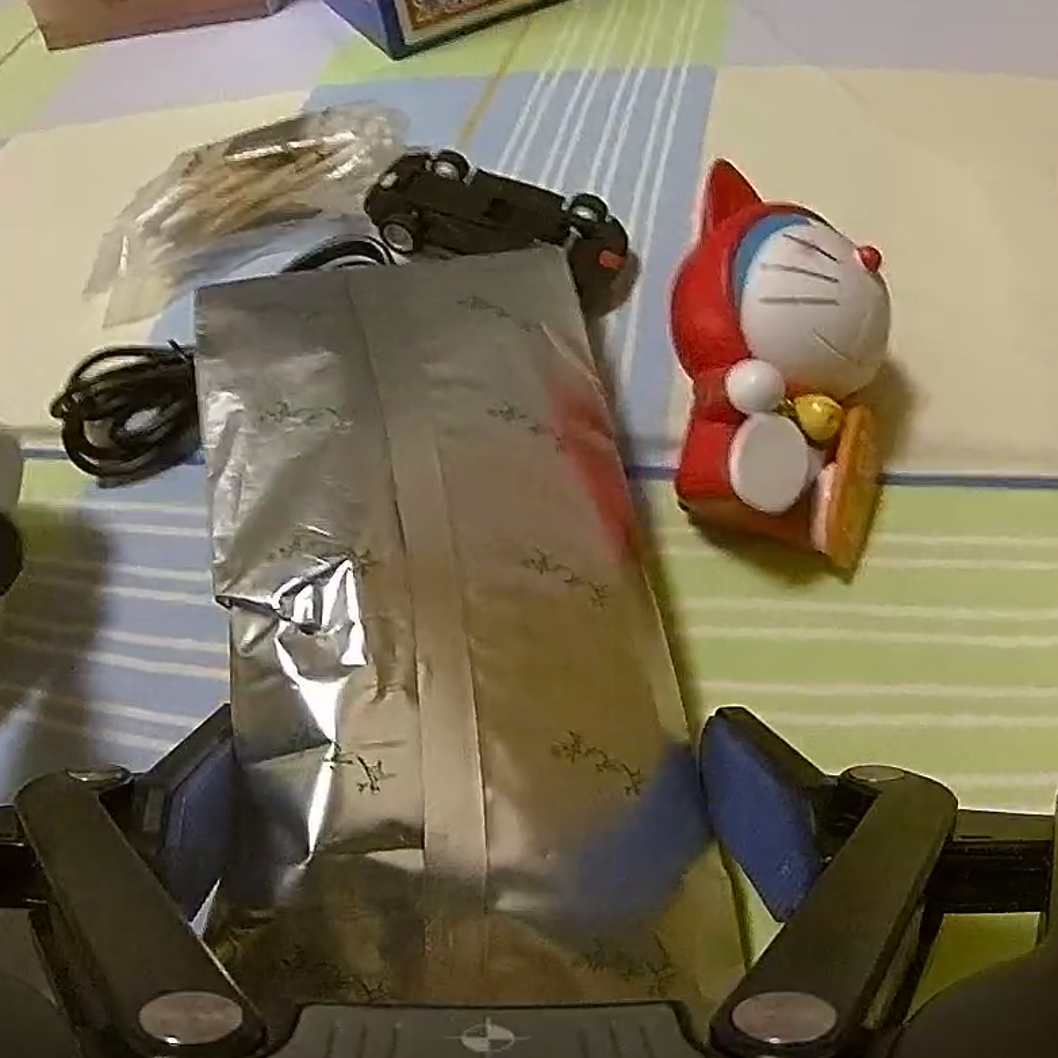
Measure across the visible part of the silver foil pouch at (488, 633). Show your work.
Real size ≈ 5.9 cm
Edges: (231, 639), (664, 630)
Size in pixels = sqrt((664 - 231)^2 + (639 - 630)^2) = 433 px
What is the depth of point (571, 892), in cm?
11.5
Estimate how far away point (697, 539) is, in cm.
20.1
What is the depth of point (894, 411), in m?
0.211
